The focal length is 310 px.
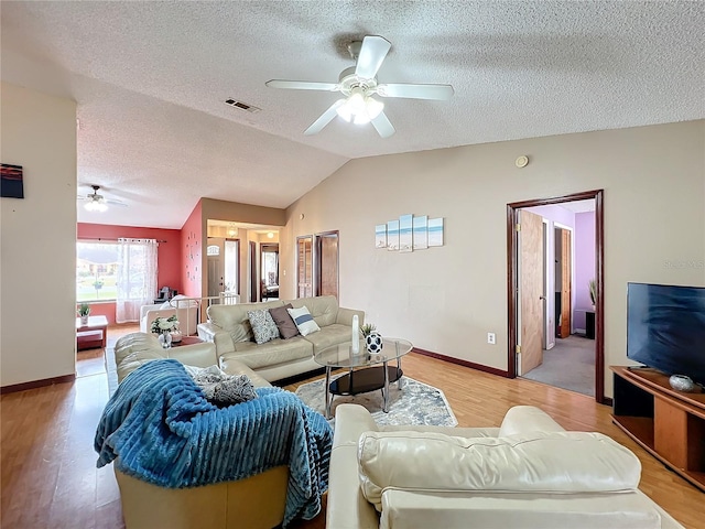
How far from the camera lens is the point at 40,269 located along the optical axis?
10.1ft

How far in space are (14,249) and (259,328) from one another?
240 cm

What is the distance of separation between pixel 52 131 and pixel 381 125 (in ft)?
10.9

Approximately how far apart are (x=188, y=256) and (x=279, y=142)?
4.06m

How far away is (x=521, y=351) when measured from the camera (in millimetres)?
3570

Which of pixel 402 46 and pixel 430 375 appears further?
pixel 430 375

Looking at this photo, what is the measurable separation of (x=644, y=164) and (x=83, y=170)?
678 centimetres

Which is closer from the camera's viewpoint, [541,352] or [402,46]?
[402,46]

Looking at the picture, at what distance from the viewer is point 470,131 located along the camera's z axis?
10.7ft

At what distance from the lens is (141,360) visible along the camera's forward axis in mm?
1746

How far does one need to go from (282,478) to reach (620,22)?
2793 millimetres

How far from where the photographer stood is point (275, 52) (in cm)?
213

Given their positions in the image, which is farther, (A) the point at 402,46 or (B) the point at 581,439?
(A) the point at 402,46

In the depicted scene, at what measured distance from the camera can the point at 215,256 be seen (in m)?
7.73

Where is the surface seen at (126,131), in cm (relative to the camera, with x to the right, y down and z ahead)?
(-275, -161, 374)

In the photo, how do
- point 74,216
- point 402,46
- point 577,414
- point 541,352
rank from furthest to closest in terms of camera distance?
point 541,352, point 74,216, point 577,414, point 402,46

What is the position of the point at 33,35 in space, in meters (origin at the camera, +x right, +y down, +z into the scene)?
(-2.19, -1.57, 2.12)

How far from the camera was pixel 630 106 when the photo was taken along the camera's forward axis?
7.64 feet

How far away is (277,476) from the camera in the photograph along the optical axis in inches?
57.2

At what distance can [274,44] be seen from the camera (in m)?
2.04

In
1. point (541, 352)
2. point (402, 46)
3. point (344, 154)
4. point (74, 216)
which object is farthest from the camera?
point (344, 154)

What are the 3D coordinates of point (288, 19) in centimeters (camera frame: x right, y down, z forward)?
(-37, -142, 179)

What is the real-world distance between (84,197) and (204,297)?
2641mm
